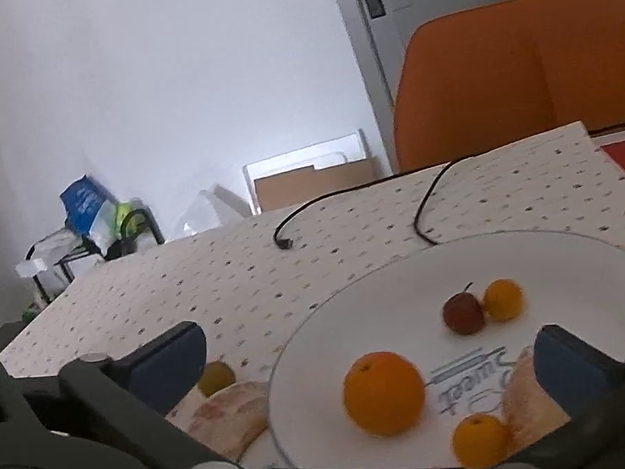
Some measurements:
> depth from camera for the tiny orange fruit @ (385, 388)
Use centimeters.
23 cm
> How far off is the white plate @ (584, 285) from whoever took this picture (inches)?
11 in
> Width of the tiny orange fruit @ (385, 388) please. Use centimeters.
4 cm
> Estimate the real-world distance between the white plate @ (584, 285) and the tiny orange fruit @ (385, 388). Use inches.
5 in
